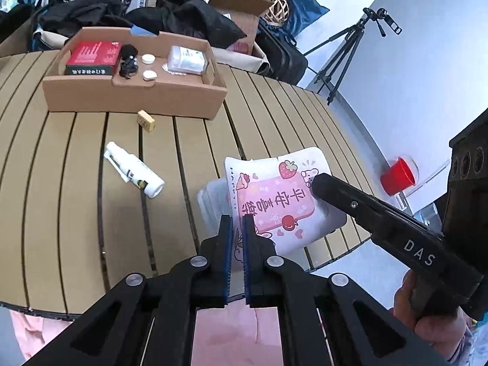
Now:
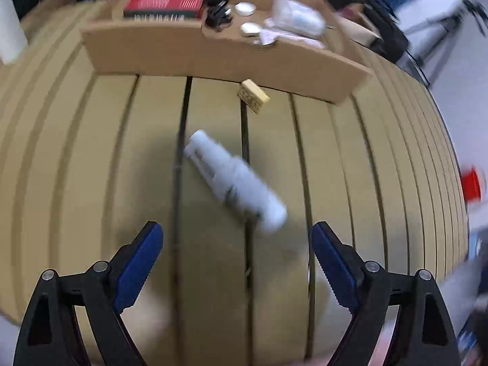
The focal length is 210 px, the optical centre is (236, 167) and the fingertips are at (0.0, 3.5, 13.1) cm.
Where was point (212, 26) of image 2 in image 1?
[123, 76]
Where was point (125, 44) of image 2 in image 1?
[68, 92]
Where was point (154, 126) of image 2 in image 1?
[85, 143]
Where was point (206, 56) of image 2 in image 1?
[116, 98]
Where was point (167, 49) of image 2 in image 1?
[93, 94]
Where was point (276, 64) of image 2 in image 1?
[159, 98]
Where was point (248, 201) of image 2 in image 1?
[139, 176]
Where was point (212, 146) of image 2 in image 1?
[118, 150]
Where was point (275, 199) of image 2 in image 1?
[156, 175]
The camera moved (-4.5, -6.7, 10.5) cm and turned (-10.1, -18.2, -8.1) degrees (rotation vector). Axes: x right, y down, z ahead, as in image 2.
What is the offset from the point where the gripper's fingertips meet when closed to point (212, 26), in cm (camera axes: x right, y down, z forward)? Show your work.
In image 1: (123, 76)
Lens distortion: too large to triangulate
Estimated depth ≈ 23.6 cm
Right of the camera ≈ -3.2 cm
Down from the camera ≈ -19.0 cm
From the fingertips = (right, down, depth) - fingertips = (-3.2, -19.0, 23.6) - (0.0, 3.5, 13.1) = (-3.2, -22.5, 10.5) cm
Would closing now pinch that exact spot? no
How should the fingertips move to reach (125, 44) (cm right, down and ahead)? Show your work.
In image 1: (68, 92)
Lens distortion: too large to triangulate
Estimated depth ≈ 14.9 cm
Right of the camera ≈ -10.2 cm
Down from the camera ≈ -11.3 cm
From the fingertips = (right, down, depth) - fingertips = (-10.2, -11.3, 14.9) - (0.0, 3.5, 13.1) = (-10.2, -14.8, 1.8) cm
Would closing now pinch that exact spot? no
